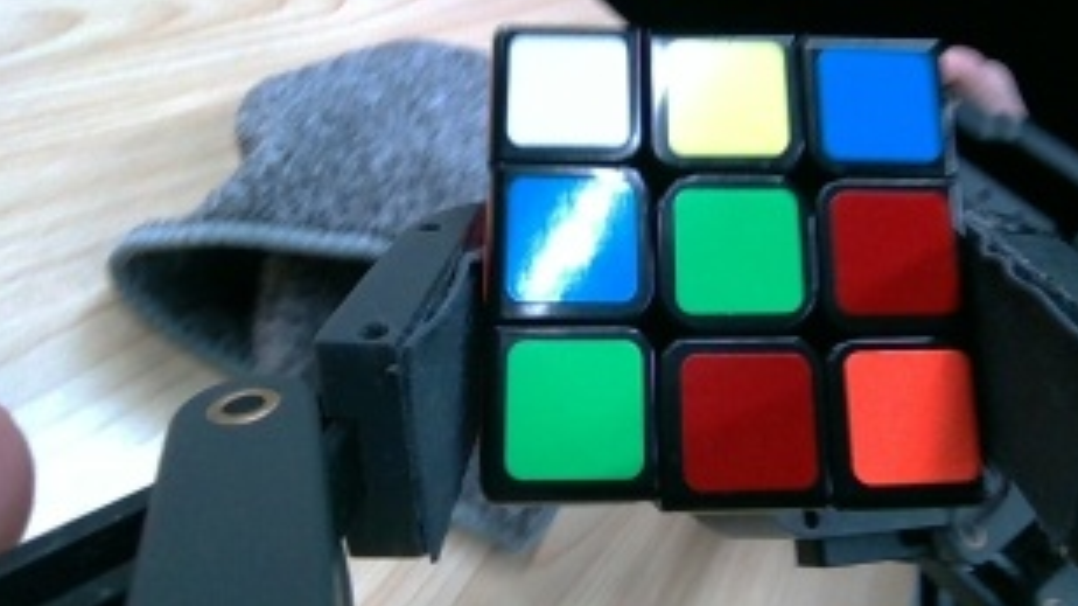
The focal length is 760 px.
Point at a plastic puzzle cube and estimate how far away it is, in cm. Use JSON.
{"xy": [729, 362], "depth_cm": 9.1}
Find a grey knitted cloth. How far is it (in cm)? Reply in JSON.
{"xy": [358, 127], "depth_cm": 20.0}
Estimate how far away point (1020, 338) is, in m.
0.083
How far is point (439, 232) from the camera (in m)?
0.097
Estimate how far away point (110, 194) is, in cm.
20.6
